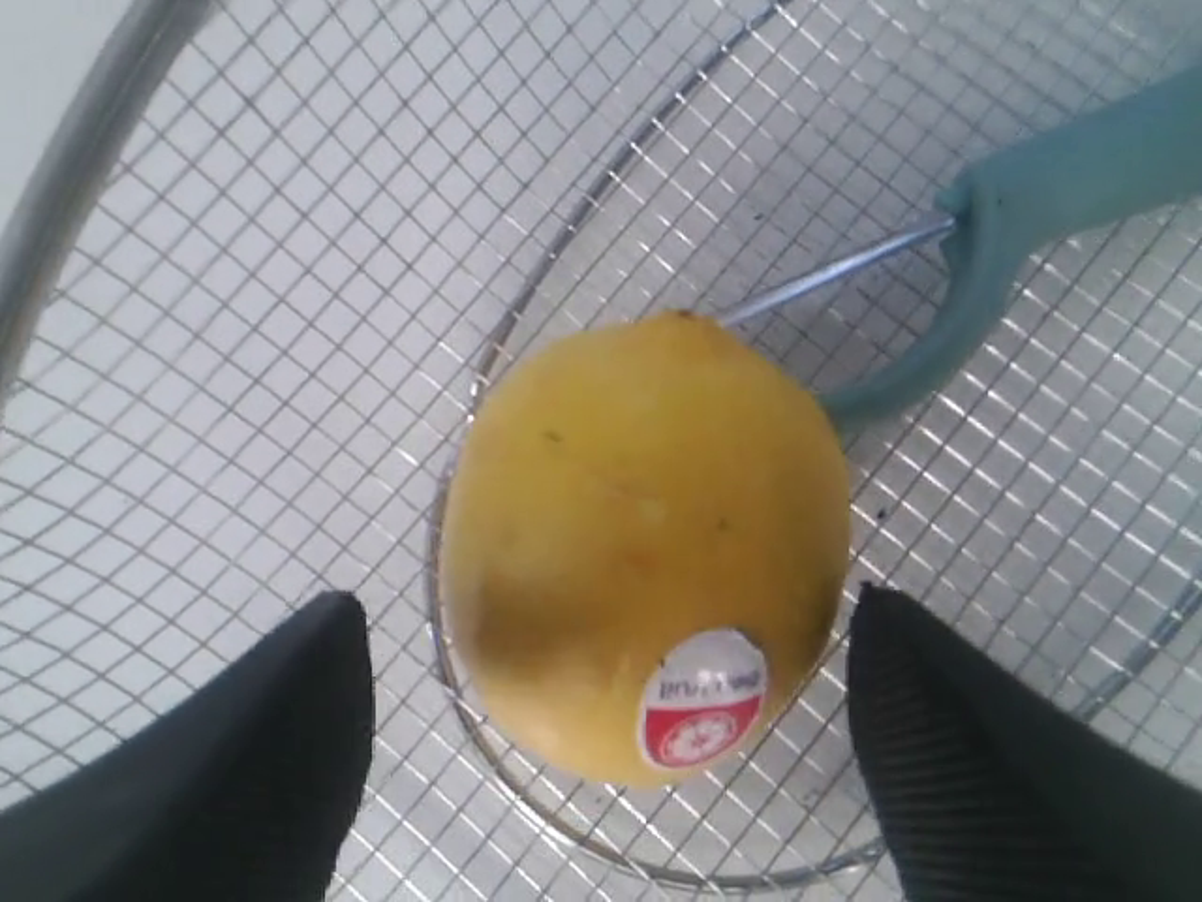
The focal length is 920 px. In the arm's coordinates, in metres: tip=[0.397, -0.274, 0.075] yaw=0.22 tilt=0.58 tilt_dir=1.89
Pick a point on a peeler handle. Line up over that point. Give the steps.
Peeler handle: pixel (1124, 160)
Going straight down, the gripper lands at: (611, 656)
Gap right in the image ≈ 0.084 m
Gap up in the image ≈ 0.080 m
Image right, in the arm's axes = (cos(yaw), sin(yaw)) = (cos(0.22), sin(0.22)) = (0.976, 0.218)
Image up, in the arm's axes = (-sin(yaw), cos(yaw)) = (-0.218, 0.976)
Move = gap right × image right + gap up × image up = 0.084 × (0.976, 0.218) + 0.080 × (-0.218, 0.976) = (0.065, 0.096) m
Goal = tip + move = (0.397, -0.274) + (0.065, 0.096) = (0.462, -0.178) m
Length of the move = √(0.065² + 0.096²) = 0.116 m
Lined up before moving (within 0.02 m)? 0.116 ≥ 0.02, so no
